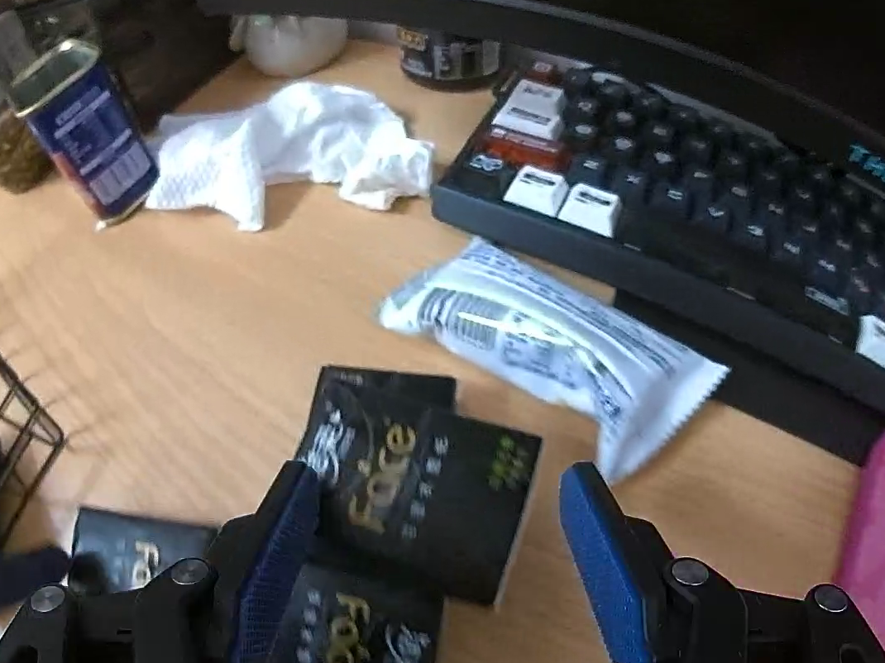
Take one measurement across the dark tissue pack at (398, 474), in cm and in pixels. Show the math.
Real size ≈ 6.0 cm
Endpoints: (300, 445), (524, 511)
Size in the image = √((524 − 300)² + (511 − 445)²) = 234 px
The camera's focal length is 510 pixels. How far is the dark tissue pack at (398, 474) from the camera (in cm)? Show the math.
Depth = focal length × real size ÷ size in the image = 510 × 6.0 ÷ 234 = 13.1 cm
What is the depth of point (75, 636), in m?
0.056
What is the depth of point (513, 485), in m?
0.125
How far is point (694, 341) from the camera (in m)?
0.181
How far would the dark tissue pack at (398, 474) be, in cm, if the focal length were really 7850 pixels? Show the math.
Depth = focal length × real size ÷ size in the image = 7850 × 6.0 ÷ 234 = 201.3 cm
